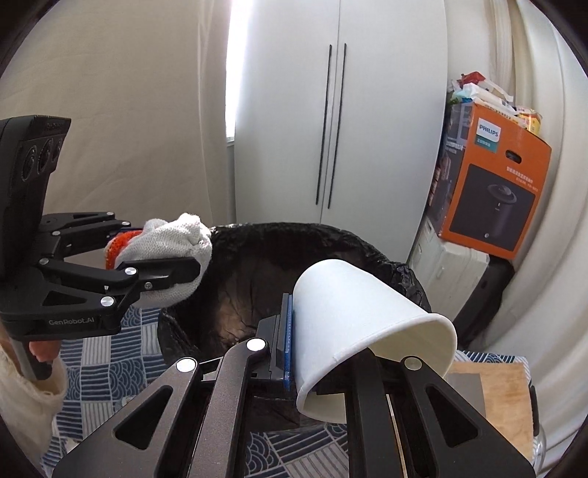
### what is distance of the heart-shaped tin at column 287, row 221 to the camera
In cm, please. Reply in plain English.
The camera can't see the heart-shaped tin from here.

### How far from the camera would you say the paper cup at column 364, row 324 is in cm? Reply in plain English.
Estimated at 7.0 cm.

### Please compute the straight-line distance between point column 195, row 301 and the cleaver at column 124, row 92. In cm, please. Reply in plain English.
I don't see the cleaver anywhere in the frame.

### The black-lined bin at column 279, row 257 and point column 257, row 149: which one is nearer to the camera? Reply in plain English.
The black-lined bin at column 279, row 257 is in front.

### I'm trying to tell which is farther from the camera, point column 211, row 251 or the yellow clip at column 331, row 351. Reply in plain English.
I can't find the yellow clip in this picture.

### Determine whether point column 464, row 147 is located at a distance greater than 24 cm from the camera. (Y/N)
Y

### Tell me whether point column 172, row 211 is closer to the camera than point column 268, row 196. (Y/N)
Y

